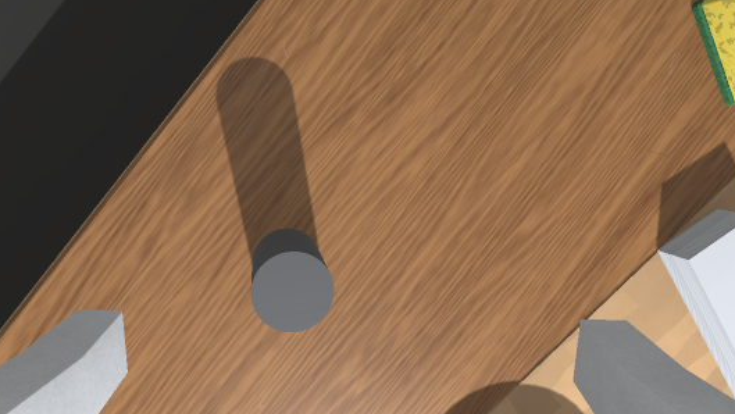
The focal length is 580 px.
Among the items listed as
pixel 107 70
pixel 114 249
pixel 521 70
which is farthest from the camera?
pixel 107 70

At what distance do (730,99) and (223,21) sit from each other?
645 mm

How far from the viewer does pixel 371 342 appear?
0.287 metres

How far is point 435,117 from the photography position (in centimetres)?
27.7

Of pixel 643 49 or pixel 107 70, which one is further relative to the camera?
pixel 107 70

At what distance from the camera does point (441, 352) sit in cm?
29.4

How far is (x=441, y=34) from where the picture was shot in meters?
0.272

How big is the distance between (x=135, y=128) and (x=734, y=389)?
2.272 feet

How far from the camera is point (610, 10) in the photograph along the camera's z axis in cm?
28.6

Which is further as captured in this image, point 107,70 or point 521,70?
point 107,70

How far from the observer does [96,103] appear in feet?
1.664

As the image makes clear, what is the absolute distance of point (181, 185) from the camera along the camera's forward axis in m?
0.260

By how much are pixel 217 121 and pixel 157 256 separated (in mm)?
67

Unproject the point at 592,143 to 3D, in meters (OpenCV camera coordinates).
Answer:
(0.112, -0.031, 0.294)

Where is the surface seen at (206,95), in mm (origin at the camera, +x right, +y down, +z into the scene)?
(-72, -50, 257)

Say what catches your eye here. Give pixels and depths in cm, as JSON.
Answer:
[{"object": "cylinder", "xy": [291, 281], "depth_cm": 22.4}]

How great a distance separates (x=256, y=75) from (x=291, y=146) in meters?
0.035

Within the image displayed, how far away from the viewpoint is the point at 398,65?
0.888 ft
